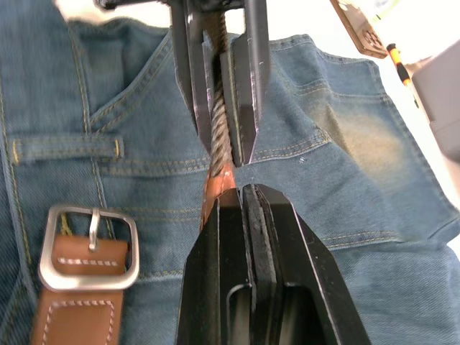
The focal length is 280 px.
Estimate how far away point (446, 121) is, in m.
0.47
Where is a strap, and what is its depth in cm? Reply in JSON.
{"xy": [75, 318], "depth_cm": 11.4}
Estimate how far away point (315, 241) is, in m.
0.07
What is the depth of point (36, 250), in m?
0.13
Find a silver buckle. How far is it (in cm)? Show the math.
Location: (54, 280)
Edge pixels: (42, 247), (138, 247)
Apparent span = 138 − 42 = 96 px
Real span ≈ 4.1 cm
Distance from the camera = focal length × real span / apparent span = 280 × 4.1 / 96 = 12.0 cm
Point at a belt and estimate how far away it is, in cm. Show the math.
Location: (85, 279)
Edge pixels: (39, 273), (132, 283)
Apparent span = √((132 − 39)² + (283 − 273)²) = 94 px
Real span ≈ 3.8 cm
Distance from the camera = focal length × real span / apparent span = 280 × 3.8 / 94 = 11.3 cm
